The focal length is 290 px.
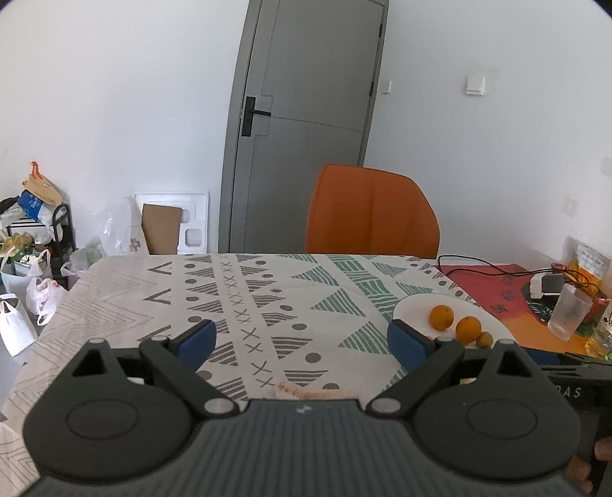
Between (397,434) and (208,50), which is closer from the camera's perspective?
(397,434)

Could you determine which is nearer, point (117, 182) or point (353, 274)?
point (353, 274)

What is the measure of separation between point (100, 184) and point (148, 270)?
4.525ft

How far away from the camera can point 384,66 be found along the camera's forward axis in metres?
1.464

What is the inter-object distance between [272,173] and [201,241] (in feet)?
1.933

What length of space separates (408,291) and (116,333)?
0.461 meters

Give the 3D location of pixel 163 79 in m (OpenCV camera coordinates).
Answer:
(-0.773, -0.975, 1.209)

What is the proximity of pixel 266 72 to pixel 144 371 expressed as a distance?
1.680m

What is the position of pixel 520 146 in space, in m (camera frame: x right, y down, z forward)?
(0.763, -0.392, 0.740)

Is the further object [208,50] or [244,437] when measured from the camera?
[208,50]

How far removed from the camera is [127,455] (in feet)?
0.124

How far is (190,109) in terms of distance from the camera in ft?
4.395

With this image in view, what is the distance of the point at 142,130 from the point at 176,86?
1.019ft

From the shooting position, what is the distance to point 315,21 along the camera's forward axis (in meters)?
1.279

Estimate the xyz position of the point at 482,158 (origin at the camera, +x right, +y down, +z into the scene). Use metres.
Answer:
(0.700, -0.386, 0.918)

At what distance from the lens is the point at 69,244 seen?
1317mm

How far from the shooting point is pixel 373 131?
5.408ft

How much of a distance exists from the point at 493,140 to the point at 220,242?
5.119 feet

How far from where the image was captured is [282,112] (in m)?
1.499

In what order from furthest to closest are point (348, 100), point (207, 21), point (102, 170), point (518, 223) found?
point (348, 100) > point (102, 170) > point (207, 21) > point (518, 223)

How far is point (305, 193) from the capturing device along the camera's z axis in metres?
1.760

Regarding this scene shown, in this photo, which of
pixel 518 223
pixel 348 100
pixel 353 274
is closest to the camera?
pixel 353 274

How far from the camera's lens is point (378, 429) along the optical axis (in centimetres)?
5.1
